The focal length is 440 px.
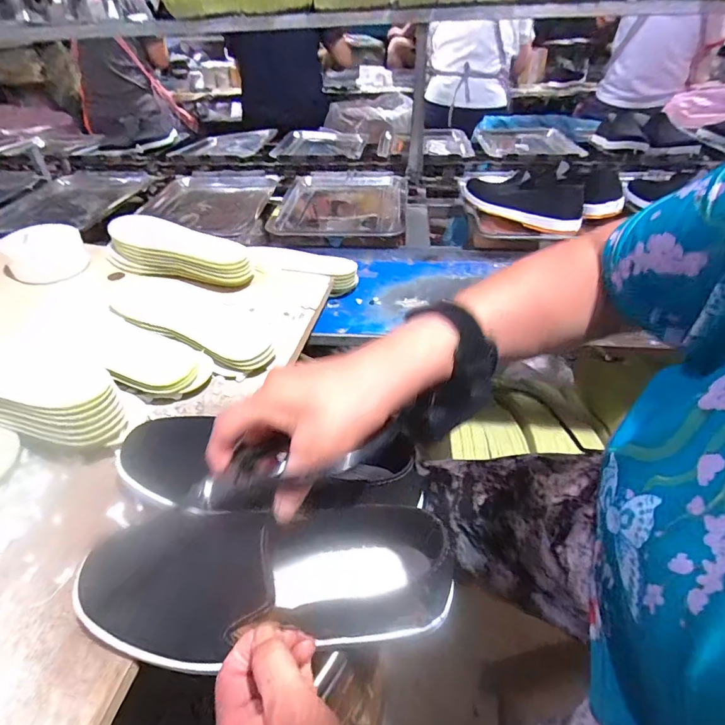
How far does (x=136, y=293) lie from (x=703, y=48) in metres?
2.535

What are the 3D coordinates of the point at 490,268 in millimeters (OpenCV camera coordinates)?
(235, -172, 813)

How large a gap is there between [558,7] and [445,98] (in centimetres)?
139.8

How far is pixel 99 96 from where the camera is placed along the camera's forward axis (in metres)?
2.192

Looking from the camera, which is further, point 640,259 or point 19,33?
point 19,33

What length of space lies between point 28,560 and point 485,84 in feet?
7.934

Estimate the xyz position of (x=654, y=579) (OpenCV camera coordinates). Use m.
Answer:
(0.151, 0.113, 0.229)

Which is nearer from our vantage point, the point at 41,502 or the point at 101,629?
the point at 101,629

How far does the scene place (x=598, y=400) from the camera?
0.851 metres

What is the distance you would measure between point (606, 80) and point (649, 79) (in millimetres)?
177

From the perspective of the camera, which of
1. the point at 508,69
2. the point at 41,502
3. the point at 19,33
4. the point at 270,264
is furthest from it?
the point at 508,69

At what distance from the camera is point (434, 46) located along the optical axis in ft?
6.776

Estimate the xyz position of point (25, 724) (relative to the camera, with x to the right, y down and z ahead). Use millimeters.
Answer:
(-206, 221, 269)

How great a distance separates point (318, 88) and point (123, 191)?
142.3 cm

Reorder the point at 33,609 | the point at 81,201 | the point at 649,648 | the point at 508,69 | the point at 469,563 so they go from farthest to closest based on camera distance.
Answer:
the point at 508,69
the point at 81,201
the point at 469,563
the point at 33,609
the point at 649,648

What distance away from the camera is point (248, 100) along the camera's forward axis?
241.8 centimetres

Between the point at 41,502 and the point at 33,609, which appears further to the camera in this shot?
the point at 41,502

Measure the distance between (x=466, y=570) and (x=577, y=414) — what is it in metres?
0.482

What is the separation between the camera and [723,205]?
234mm

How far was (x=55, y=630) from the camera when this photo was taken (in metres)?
0.307

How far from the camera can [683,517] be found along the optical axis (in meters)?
0.220

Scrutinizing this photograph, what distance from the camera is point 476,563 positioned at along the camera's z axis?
496 mm

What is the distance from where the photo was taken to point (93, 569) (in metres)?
0.309
